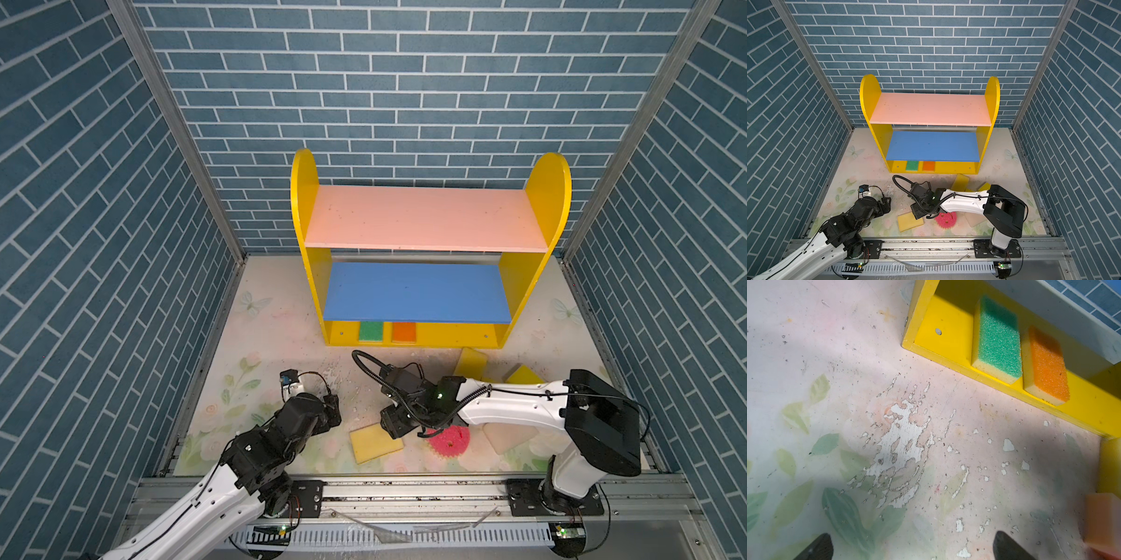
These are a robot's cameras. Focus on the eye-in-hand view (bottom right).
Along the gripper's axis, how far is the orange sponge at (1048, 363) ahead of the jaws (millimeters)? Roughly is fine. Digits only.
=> 226
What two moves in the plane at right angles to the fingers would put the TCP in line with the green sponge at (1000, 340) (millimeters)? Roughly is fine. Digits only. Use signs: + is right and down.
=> (+127, -98)
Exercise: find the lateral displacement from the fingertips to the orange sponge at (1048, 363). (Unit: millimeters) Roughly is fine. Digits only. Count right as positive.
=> +217
